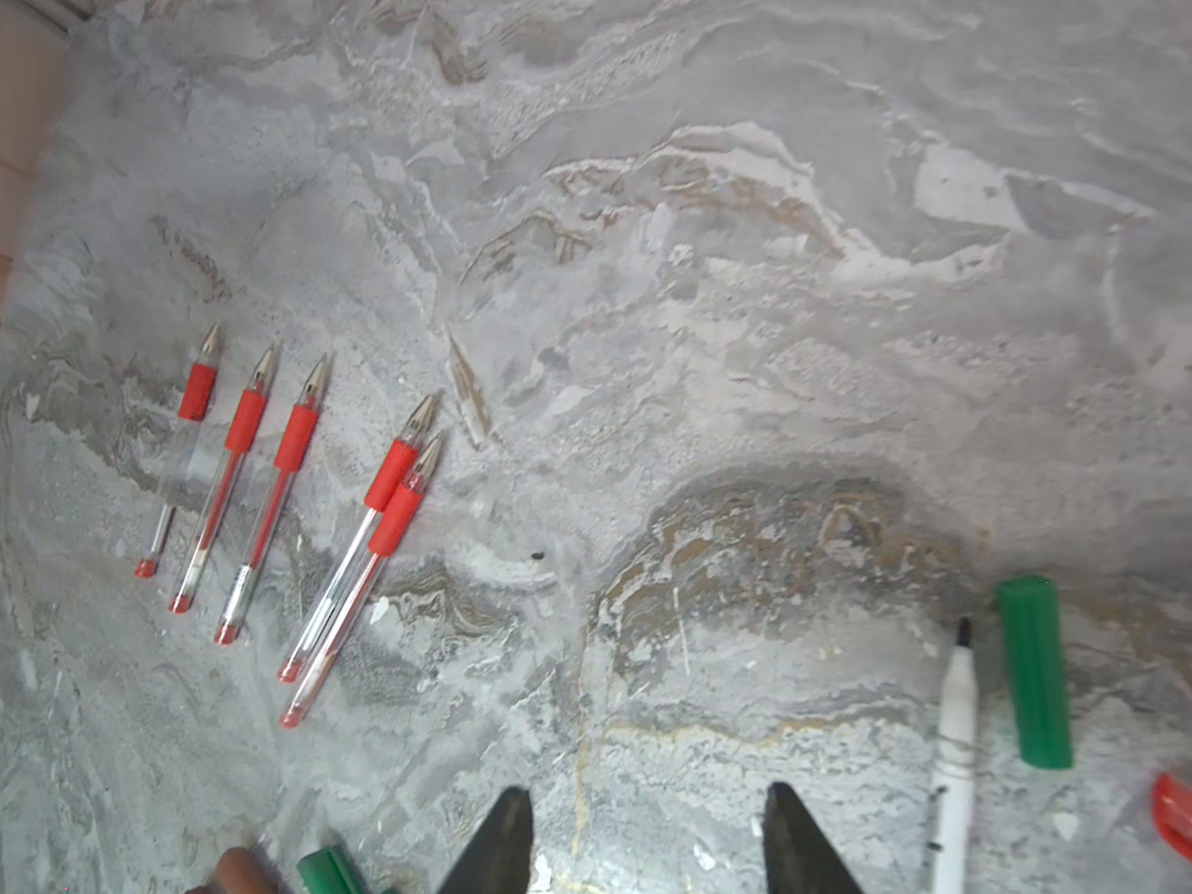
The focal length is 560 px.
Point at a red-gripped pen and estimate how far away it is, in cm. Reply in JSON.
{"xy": [198, 387], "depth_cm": 31.4}
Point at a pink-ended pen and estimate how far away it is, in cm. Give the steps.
Position in the image: (249, 415)
Edges: (178, 613), (272, 347)
Apparent size = √((272 - 178)² + (613 - 347)²) = 282 px
Actual size ≈ 14.0 cm
Distance from the camera = focal length × actual size / apparent size = 560 × 14.0 / 282 = 27.8 cm
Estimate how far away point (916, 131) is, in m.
0.176
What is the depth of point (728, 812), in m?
0.171
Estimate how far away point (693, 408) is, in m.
0.195
